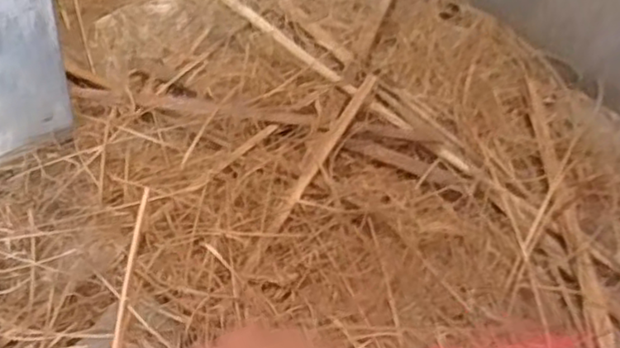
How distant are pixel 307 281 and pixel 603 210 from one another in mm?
476

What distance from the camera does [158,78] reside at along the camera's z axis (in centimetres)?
113.3

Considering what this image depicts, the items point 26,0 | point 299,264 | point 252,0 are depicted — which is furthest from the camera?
point 252,0

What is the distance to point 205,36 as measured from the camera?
1.230 meters

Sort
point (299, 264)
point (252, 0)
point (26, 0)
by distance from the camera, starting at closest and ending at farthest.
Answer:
1. point (26, 0)
2. point (299, 264)
3. point (252, 0)

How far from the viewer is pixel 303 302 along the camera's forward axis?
947 mm

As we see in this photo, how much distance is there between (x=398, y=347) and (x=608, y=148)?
0.505 meters

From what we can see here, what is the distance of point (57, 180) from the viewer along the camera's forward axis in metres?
0.965

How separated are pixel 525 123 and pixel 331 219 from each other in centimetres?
39.8

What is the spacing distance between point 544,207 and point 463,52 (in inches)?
12.43

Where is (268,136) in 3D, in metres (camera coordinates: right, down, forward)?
(-0.074, -0.056, 1.065)

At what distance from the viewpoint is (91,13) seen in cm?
125.6

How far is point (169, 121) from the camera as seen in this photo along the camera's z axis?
3.493 feet

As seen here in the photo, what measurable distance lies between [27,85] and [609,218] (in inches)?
35.02

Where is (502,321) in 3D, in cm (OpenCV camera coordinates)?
(25.5, 21.1, 98.6)

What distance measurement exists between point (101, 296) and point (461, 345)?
51.3cm

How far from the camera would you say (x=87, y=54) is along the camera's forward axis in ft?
3.831

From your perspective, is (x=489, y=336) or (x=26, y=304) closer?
(x=26, y=304)

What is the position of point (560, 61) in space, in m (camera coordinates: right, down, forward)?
(0.390, -0.173, 1.261)

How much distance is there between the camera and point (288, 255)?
95.3 cm

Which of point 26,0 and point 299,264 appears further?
point 299,264

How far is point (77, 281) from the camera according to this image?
34.41 inches
